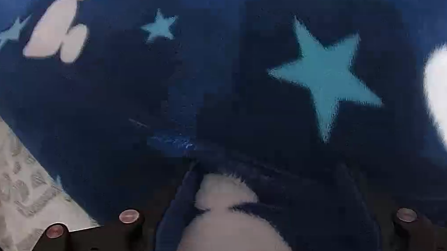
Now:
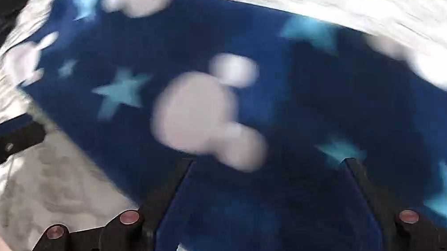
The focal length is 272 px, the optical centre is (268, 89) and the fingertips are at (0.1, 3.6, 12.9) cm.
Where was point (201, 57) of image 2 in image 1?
out of view
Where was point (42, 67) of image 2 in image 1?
out of view
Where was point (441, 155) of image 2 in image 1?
[293, 15]
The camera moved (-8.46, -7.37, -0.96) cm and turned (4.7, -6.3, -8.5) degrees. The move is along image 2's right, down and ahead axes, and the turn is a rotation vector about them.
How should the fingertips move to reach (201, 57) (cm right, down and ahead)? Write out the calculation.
Match in image 1: out of view, so can't triangulate
Depth ≈ 20.5 cm
Right of the camera ≈ -5.2 cm
Down from the camera ≈ -2.5 cm
Offset = (right, down, depth) − fingertips = (-5.2, -2.5, 20.5) − (0.1, 3.6, 12.9) = (-5.3, -6.1, 7.6) cm
Would the fingertips close on that exact spot? no
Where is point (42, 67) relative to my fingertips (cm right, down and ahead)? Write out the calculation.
Match in image 1: out of view, so can't triangulate
Depth ≈ 21.9 cm
Right of the camera ≈ -24.7 cm
Down from the camera ≈ -2.4 cm
Offset = (right, down, depth) − fingertips = (-24.7, -2.4, 21.9) − (0.1, 3.6, 12.9) = (-24.8, -6.0, 9.0) cm
Would the fingertips close on that exact spot? no
